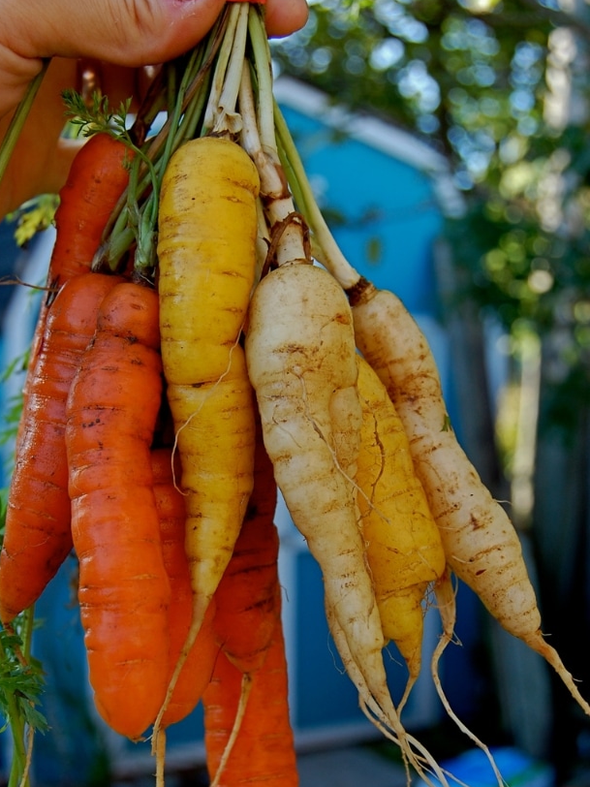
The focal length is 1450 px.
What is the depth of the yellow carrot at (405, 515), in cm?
43.0
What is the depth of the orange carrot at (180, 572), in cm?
43.3
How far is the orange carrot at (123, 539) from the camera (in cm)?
40.8
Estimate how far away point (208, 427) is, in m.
0.41
